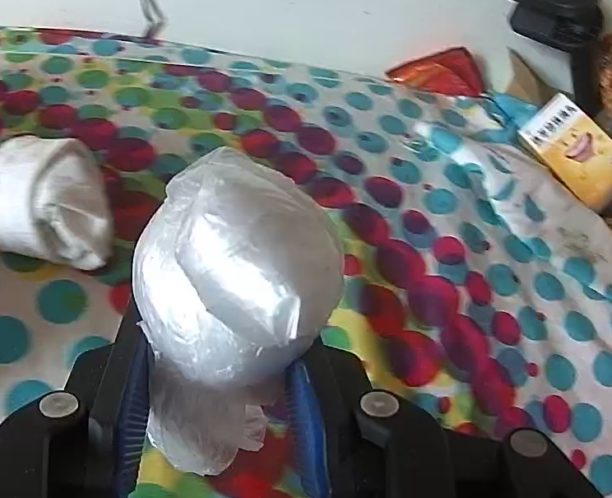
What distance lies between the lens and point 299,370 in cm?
9.6

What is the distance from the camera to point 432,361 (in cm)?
25.4

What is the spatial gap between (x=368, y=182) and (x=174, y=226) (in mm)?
243

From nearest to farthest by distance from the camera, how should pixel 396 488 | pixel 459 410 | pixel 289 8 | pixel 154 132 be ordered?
pixel 396 488
pixel 459 410
pixel 154 132
pixel 289 8

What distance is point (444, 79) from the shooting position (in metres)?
0.424

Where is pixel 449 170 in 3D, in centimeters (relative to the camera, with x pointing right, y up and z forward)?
(10.7, 5.4, 36.0)

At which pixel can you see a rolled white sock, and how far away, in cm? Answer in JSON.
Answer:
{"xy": [39, 202], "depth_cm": 19.2}

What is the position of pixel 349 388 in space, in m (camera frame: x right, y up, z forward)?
(0.008, -0.025, 0.090)

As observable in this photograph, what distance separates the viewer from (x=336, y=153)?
13.47 inches

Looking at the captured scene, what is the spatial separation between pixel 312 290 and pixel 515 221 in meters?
0.276

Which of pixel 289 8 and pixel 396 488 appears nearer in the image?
pixel 396 488

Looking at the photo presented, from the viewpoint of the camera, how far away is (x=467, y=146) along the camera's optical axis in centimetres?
33.5

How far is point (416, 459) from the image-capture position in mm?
69

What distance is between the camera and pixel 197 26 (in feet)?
1.224

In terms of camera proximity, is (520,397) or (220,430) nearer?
(220,430)

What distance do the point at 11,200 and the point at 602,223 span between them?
36.3 cm

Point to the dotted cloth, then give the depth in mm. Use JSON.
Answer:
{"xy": [23, 338], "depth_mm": 200}

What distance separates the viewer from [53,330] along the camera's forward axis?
0.208m

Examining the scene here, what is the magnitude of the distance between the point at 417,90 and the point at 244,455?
34.6 cm
